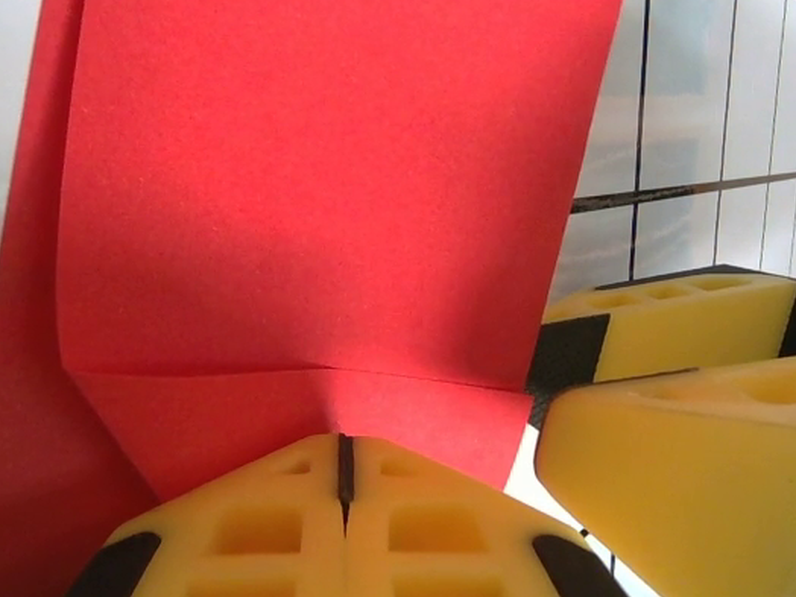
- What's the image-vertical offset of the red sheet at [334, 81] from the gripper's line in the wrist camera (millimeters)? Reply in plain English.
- On the wrist cam picture, the red sheet at [334, 81] is away from where the fingers aim, vertically, by 56 mm up.
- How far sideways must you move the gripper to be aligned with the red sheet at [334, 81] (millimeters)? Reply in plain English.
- I need to move sideways to line up with the red sheet at [334, 81], and the move is 2 mm to the left.
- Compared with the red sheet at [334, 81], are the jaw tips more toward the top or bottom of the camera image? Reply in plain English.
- The jaw tips are nearer the bottom of the camera image than the red sheet at [334, 81].
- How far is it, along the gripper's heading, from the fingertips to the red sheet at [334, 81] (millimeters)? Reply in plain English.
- In the pointing direction, the distance still to close between the jaws and the red sheet at [334, 81] is 14 mm.
